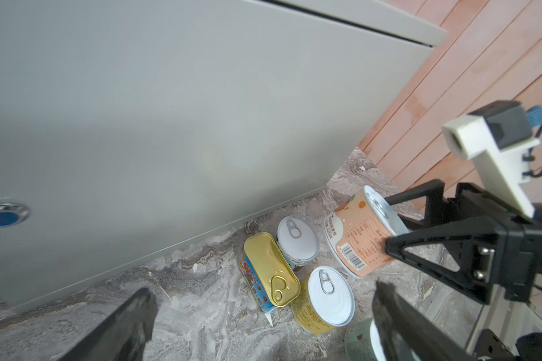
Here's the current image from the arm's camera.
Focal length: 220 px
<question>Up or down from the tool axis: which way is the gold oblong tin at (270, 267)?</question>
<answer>Down.</answer>
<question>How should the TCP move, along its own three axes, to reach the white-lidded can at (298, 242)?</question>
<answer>0.062 m to the right, 0.173 m down, 0.212 m forward.</answer>
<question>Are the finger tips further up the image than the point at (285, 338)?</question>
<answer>Yes.</answer>
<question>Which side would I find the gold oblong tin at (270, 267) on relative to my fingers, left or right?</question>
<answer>Right.</answer>
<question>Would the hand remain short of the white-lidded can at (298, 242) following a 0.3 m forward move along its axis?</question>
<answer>No.</answer>
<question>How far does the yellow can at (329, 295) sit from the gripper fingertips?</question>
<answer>Approximately 0.277 m.</answer>
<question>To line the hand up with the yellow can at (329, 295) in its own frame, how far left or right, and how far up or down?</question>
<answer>0.101 m to the right, 0.210 m down.</answer>
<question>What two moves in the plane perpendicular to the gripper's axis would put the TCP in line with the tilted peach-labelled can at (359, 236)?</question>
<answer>0.100 m to the right, 0.068 m down.</answer>
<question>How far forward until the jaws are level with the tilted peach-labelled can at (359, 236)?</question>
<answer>Approximately 0.108 m.</answer>
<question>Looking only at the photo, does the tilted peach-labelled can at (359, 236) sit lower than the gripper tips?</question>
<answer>No.</answer>
